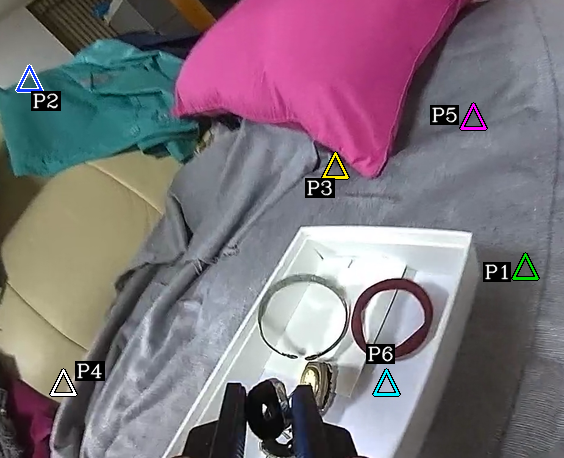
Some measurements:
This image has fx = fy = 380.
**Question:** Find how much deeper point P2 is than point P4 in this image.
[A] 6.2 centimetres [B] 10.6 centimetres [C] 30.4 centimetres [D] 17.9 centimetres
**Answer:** D

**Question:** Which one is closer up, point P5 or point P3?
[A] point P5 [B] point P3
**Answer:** A

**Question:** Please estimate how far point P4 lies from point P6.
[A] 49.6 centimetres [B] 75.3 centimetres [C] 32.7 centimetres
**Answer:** A

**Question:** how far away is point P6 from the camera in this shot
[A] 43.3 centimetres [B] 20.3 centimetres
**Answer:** B

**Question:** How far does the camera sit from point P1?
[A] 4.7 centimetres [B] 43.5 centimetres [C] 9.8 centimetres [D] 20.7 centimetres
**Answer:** D

